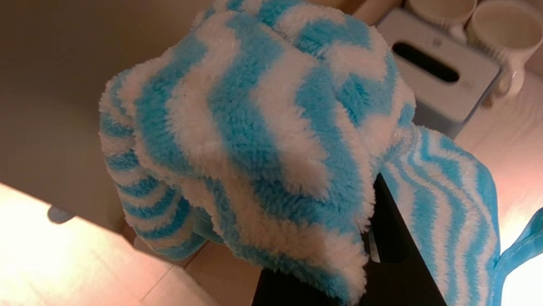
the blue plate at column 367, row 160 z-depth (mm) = not in the image
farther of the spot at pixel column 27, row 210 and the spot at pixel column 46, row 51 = spot at pixel column 27, row 210
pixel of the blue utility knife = not in this picture
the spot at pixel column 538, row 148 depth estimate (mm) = 454
